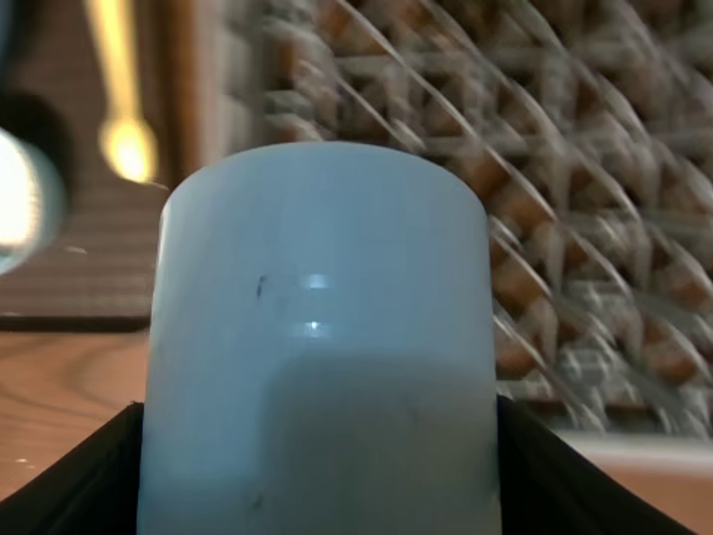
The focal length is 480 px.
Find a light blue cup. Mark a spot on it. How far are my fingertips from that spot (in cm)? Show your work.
Where the fingertips would meet: at (304, 442), depth: about 9.5 cm
Light blue cup: at (321, 393), depth: about 6.9 cm
Ahead = object depth - fingertip depth = 6.9 - 9.5 = -2.6 cm
Right of the fingertips: about 0.2 cm
Down from the fingertips: about -1.7 cm
Distance = sqrt(ahead^2 + right^2 + down^2) = sqrt((-2.6)^2 + 0.2^2 + (-1.7)^2) = 3.1 cm
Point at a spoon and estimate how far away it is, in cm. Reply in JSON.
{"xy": [127, 135], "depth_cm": 37.4}
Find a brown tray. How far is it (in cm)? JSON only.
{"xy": [80, 287], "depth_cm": 40.9}
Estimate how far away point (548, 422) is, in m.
0.353
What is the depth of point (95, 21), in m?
0.369
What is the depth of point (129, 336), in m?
0.406
